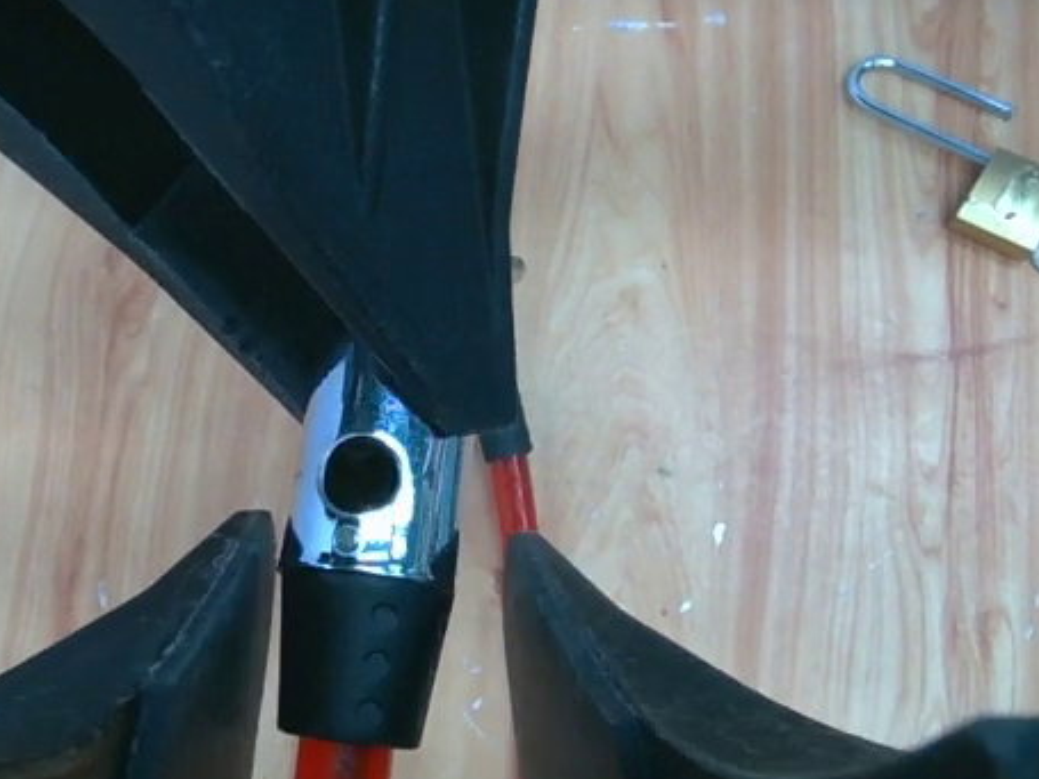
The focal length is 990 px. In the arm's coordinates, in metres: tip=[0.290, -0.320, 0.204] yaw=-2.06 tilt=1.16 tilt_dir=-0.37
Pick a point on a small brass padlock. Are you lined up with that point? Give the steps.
Small brass padlock: pixel (1021, 215)
Going straight down, the gripper lands at: (385, 543)
Offset right in the image ≈ 0.159 m
Offset up in the image ≈ 0.129 m
Image right, in the arm's axes = (cos(yaw), sin(yaw)) = (cos(-2.06), sin(-2.06)) = (-0.470, -0.883)
Image up, in the arm's axes = (-sin(yaw), cos(yaw)) = (0.883, -0.470)
Move = offset right * image right + offset up * image up = 0.159 * (-0.470, -0.883) + 0.129 * (0.883, -0.470) = (0.039, -0.201) m
New position = tip + move = (0.290, -0.320) + (0.039, -0.201) = (0.329, -0.521) m
Length of the move = sqrt(0.039^2 + (-0.201)^2) = 0.205 m
Lined up (within 0.02 m)? 0.205 >= 0.02, so no
